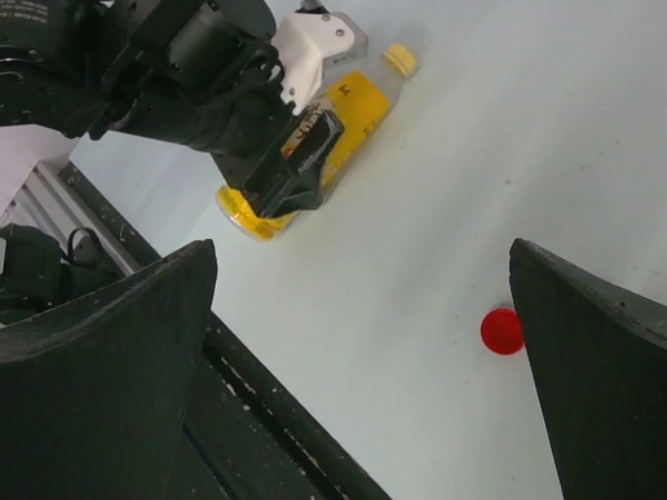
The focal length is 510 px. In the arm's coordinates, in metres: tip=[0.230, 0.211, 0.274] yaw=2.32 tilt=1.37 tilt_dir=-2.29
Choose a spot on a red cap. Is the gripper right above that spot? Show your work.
Red cap: pixel (502, 332)
Where the gripper would land: (530, 359)
Offset right in the image: about -0.016 m
Offset up in the image: about 0.019 m
Image right, in the arm's axes = (cos(yaw), sin(yaw)) = (cos(2.32), sin(2.32)) = (-0.681, 0.732)
Image up, in the arm's axes = (-sin(yaw), cos(yaw)) = (-0.732, -0.681)
Move = offset right * image right + offset up * image up = -0.016 * (-0.681, 0.732) + 0.019 * (-0.732, -0.681) = (-0.003, -0.025) m
Target = tip + move = (0.230, 0.211) + (-0.003, -0.025) = (0.227, 0.186) m
Distance to move = sqrt((-0.003)^2 + (-0.025)^2) = 0.025 m
Lined up (within 0.02 m)? 0.025 >= 0.02, so no
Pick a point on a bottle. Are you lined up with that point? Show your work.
Bottle: pixel (361, 98)
Where the gripper would land: (530, 359)
Offset right in the image: about -0.109 m
Offset up in the image: about 0.231 m
Image right, in the arm's axes = (cos(yaw), sin(yaw)) = (cos(2.32), sin(2.32)) = (-0.681, 0.732)
Image up, in the arm's axes = (-sin(yaw), cos(yaw)) = (-0.732, -0.681)
Move = offset right * image right + offset up * image up = -0.109 * (-0.681, 0.732) + 0.231 * (-0.732, -0.681) = (-0.095, -0.237) m
Target = tip + move = (0.230, 0.211) + (-0.095, -0.237) = (0.135, -0.026) m
Distance to move = sqrt((-0.095)^2 + (-0.237)^2) = 0.255 m
Lined up (within 0.02 m)? 0.255 >= 0.02, so no
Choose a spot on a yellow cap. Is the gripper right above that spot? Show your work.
Yellow cap: pixel (398, 54)
Where the gripper would land: (530, 359)
Offset right in the image: about -0.074 m
Offset up in the image: about 0.276 m
Image right, in the arm's axes = (cos(yaw), sin(yaw)) = (cos(2.32), sin(2.32)) = (-0.681, 0.732)
Image up, in the arm's axes = (-sin(yaw), cos(yaw)) = (-0.732, -0.681)
Move = offset right * image right + offset up * image up = -0.074 * (-0.681, 0.732) + 0.276 * (-0.732, -0.681) = (-0.152, -0.242) m
Target = tip + move = (0.230, 0.211) + (-0.152, -0.242) = (0.078, -0.031) m
Distance to move = sqrt((-0.152)^2 + (-0.242)^2) = 0.286 m
Lined up (within 0.02 m)? 0.286 >= 0.02, so no
